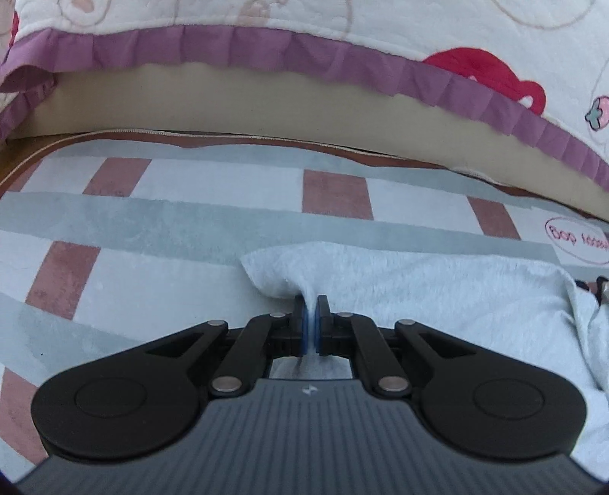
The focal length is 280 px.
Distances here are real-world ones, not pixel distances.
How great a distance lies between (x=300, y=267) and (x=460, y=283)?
12.4 cm

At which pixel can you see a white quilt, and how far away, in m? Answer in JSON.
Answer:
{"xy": [418, 27], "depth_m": 0.209}

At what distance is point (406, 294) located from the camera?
0.608 feet

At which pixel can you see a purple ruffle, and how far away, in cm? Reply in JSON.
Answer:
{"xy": [236, 47], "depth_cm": 22.5}

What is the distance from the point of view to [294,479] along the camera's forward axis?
0.037m

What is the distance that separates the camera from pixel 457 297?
7.44 inches

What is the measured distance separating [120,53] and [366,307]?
343mm

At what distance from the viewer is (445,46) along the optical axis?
0.223 meters

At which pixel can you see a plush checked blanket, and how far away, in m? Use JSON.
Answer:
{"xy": [190, 213], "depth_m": 0.220}

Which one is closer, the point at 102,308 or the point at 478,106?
the point at 102,308

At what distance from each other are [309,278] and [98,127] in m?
0.343

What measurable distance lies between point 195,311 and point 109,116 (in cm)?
28.7

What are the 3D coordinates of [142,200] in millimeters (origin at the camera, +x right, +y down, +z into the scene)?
(-149, -45, 220)

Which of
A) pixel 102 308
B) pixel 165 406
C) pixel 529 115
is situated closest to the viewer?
pixel 165 406

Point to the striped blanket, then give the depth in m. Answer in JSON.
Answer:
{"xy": [171, 213], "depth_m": 0.217}

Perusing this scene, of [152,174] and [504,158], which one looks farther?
[504,158]

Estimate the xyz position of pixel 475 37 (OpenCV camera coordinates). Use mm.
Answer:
(187, -239, 208)

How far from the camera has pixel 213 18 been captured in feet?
0.638

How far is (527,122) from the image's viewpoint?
0.921ft

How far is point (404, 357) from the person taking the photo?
0.290 ft

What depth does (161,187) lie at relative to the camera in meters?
0.232
